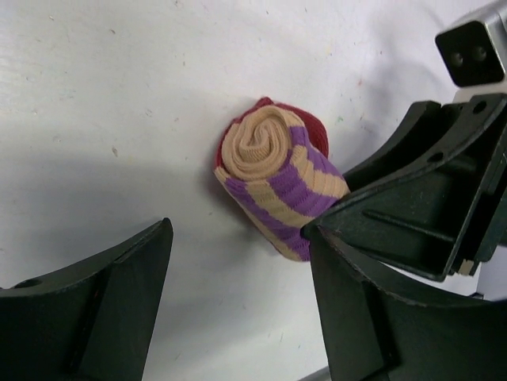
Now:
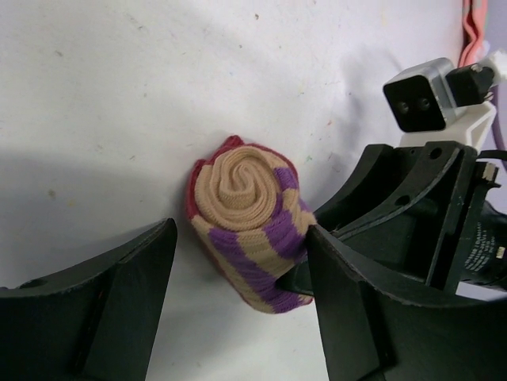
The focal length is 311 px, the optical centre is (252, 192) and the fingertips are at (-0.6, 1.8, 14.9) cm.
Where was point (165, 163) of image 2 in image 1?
[203, 124]
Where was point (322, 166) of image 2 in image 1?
[354, 126]
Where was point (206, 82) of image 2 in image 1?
[237, 49]
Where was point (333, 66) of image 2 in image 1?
[361, 25]
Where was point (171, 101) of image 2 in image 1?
[206, 67]
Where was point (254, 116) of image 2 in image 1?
[284, 78]
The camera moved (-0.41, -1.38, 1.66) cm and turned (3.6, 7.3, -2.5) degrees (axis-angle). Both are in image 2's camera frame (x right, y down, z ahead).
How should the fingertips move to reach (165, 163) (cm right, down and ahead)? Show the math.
Same point in image 1: (203, 124)
Lens distortion: small
With the camera's turn undone = (203, 124) rotated by (-3.6, -7.3, 2.5) degrees = (165, 140)
Shift in y = 140 − 163 = -23 px
Pixels from centre = 140 − 192 = -52 px
Depth = (focal length × move down − pixels from centre × move ahead) ÷ shift = (311 × (-1.38) − (-52) × 1.66) ÷ (-23) = (-429.18 − (-86.32)) ÷ (-23) = -342.86 ÷ (-23) = 14.9 cm
Right of the camera = (x − centre x) × depth ÷ focal length = (165 − 252) × 14.9 ÷ 311 = -4.2 cm
Down from the camera = (y − centre y) × depth ÷ focal length = (163 − 192) × 14.9 ÷ 311 = -1.4 cm
Offset = (right, down, depth) − fingertips = (-4.2, -1.4, 14.9) − (-0.6, 1.8, 14.9) = (-3.6, -3.2, 0.0) cm
If I closed now, would that point be between the fingertips? no
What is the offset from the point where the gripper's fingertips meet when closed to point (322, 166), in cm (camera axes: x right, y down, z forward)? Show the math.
Same point in image 1: (354, 126)
Lens distortion: small
With the camera's turn undone = (354, 126) rotated by (-3.6, -7.3, 2.5) degrees = (313, 151)
Shift in y = 151 − 166 = -15 px
Pixels from centre = 151 − 192 = -41 px
Depth = (focal length × move down − pixels from centre × move ahead) ÷ shift = (311 × (-1.38) − (-41) × 1.66) ÷ (-15) = (-429.18 − (-68.06)) ÷ (-15) = -361.12 ÷ (-15) = 24.1 cm
Right of the camera = (x − centre x) × depth ÷ focal length = (322 − 252) × 24.1 ÷ 311 = 5.4 cm
Down from the camera = (y − centre y) × depth ÷ focal length = (166 − 192) × 24.1 ÷ 311 = -2.0 cm
Offset = (right, down, depth) − fingertips = (5.4, -2.0, 24.1) − (-0.6, 1.8, 14.9) = (6.0, -3.8, 9.2) cm
If I closed now, would that point be between the fingertips? no
